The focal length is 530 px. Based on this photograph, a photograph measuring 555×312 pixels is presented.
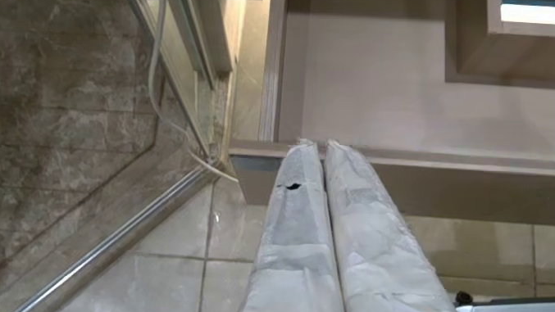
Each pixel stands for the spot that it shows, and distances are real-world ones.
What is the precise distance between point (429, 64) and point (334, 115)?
0.504ft

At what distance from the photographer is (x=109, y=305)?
2.945 feet

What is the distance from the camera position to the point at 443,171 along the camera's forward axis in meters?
0.526

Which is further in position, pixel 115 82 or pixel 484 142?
pixel 115 82

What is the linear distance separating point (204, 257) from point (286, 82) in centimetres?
35.6

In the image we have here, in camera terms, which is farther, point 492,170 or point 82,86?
point 82,86

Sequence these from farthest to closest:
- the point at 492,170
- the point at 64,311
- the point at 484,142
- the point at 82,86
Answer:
the point at 82,86, the point at 64,311, the point at 484,142, the point at 492,170

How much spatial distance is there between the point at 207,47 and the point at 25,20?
42.8 cm

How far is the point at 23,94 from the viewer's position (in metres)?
1.000

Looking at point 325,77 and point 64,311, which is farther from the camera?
point 64,311

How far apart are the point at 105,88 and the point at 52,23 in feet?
0.594

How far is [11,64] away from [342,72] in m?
0.654

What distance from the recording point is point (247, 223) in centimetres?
93.9

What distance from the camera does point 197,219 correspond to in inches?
37.26

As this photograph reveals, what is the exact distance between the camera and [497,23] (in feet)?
2.123

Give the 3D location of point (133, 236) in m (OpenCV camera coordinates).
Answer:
(-0.252, 0.139, 0.914)

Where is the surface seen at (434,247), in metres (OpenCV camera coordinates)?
(0.270, 0.160, 0.926)

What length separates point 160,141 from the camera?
0.975m

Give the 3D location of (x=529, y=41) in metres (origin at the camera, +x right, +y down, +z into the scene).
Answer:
(0.301, -0.138, 0.658)

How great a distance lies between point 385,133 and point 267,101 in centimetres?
18.7

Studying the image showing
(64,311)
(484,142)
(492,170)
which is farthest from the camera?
(64,311)

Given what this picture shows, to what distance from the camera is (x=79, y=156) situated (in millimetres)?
962

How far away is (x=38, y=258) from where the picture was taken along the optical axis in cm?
90.5
